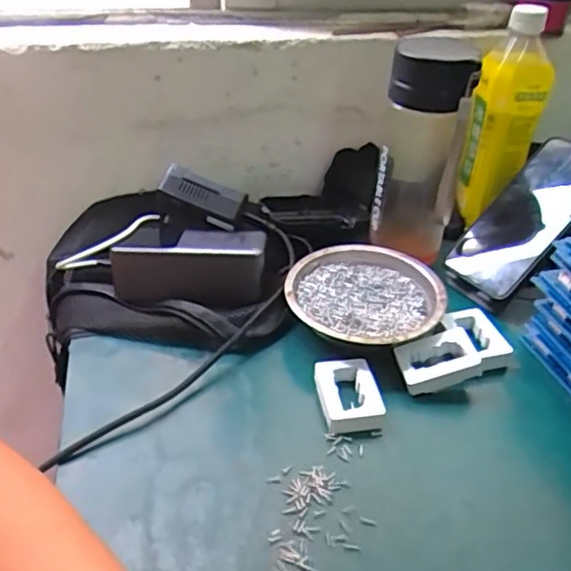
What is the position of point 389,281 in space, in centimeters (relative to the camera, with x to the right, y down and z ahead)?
(9.2, -0.4, 53.8)

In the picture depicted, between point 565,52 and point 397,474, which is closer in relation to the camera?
point 397,474

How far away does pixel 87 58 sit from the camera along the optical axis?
1.804ft

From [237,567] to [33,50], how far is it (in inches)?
18.29

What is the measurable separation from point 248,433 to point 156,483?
0.239 ft

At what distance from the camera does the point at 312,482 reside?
39.1cm

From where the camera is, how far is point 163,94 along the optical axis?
0.598 metres

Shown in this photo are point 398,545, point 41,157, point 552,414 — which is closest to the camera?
point 398,545

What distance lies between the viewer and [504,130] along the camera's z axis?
22.22 inches

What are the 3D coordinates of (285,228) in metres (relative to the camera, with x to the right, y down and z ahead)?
(0.000, -0.053, 0.571)

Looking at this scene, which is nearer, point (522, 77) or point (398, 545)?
point (398, 545)

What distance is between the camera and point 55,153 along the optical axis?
1.967ft

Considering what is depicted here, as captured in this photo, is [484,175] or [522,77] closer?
[522,77]

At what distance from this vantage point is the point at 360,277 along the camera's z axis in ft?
1.776

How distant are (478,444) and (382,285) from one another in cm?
16.2

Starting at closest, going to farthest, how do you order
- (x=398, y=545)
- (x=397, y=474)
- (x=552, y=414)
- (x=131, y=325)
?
(x=398, y=545)
(x=397, y=474)
(x=552, y=414)
(x=131, y=325)

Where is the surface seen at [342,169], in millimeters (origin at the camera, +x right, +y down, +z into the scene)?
(60, -122, 636)

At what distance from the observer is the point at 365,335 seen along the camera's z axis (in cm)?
47.1

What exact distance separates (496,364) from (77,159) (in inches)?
17.20

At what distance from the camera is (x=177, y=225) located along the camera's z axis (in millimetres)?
561

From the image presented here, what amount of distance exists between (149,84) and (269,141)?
13.3cm

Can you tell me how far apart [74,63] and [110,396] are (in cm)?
30.5

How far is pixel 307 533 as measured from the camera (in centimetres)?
36.2
